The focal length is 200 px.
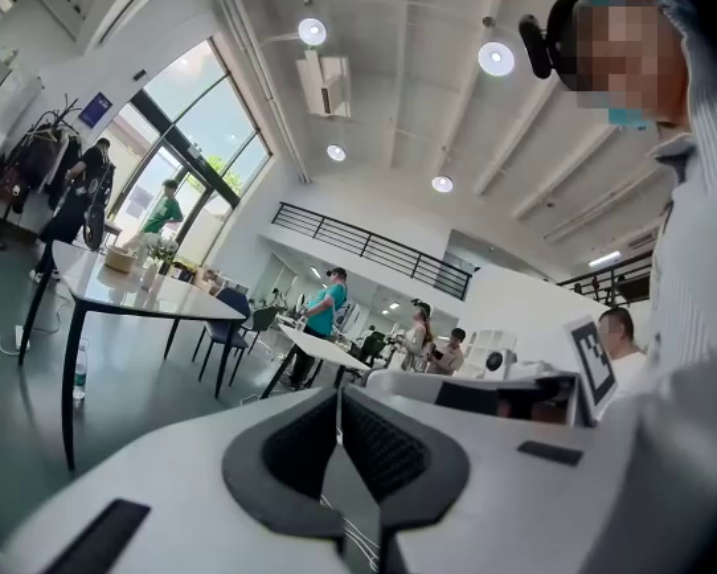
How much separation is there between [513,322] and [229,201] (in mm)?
7362

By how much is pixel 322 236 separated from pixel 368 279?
2.04 m

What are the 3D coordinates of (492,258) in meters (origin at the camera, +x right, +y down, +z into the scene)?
(5.093, -1.069, 6.907)

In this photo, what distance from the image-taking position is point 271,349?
3.62 meters

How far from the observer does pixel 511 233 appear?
6116 millimetres

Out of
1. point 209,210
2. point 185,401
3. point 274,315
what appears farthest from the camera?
point 209,210

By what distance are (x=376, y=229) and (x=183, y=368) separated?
580.1cm

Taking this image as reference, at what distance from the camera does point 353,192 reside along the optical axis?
6.40 meters

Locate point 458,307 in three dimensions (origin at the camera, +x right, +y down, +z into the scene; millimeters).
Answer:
(2834, 574, 5419)

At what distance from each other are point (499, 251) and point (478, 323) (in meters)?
3.49

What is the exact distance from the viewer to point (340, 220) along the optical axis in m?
6.19

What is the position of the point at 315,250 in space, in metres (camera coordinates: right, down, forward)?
(-1.287, -1.107, 5.883)

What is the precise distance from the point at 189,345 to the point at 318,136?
277.16 inches

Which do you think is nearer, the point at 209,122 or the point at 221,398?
the point at 221,398

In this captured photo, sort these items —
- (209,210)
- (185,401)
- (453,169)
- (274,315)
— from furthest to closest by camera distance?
1. (453,169)
2. (209,210)
3. (274,315)
4. (185,401)

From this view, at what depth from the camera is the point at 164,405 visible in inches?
35.15

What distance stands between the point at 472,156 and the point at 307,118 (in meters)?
5.21

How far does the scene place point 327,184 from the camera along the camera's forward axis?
650.4 cm

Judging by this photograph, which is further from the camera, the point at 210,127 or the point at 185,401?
the point at 210,127

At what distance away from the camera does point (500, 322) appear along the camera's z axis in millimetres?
3854

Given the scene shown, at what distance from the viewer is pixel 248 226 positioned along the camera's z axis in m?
5.33

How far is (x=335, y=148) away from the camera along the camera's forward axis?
4904 millimetres

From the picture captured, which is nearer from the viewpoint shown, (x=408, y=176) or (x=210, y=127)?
(x=210, y=127)
